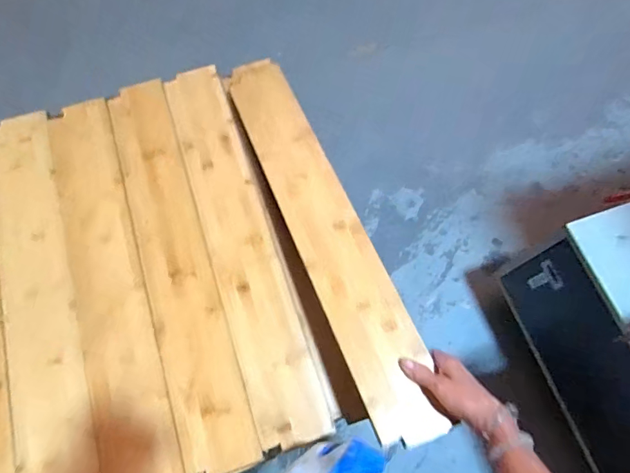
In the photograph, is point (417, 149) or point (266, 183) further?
point (417, 149)

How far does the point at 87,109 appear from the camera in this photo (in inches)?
33.51

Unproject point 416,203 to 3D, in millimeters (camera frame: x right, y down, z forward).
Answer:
(380, -122, 1555)

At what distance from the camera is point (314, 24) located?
1.879 meters

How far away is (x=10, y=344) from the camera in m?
0.676

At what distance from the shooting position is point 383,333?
0.616 meters

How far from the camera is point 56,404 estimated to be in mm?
649

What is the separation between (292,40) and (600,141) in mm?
1410

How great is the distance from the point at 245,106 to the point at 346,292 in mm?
445

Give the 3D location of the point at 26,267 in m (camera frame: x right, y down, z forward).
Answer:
(-0.500, 0.054, 0.721)

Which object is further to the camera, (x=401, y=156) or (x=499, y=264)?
(x=401, y=156)

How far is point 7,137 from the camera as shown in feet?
2.662

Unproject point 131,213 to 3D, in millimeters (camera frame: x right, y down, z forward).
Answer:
(-334, -42, 757)

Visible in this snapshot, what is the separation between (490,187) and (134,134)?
132.9cm

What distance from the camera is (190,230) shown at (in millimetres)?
747

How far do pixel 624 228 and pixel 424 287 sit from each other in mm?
631

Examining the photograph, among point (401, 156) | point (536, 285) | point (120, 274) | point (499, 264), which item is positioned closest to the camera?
point (120, 274)

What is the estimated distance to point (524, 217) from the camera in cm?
160.5

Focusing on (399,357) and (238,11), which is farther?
(238,11)

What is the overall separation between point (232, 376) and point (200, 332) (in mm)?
90

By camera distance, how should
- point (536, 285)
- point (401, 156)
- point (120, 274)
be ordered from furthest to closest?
point (401, 156)
point (536, 285)
point (120, 274)

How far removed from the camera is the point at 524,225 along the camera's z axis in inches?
63.05

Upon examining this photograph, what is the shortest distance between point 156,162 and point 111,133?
4.75 inches
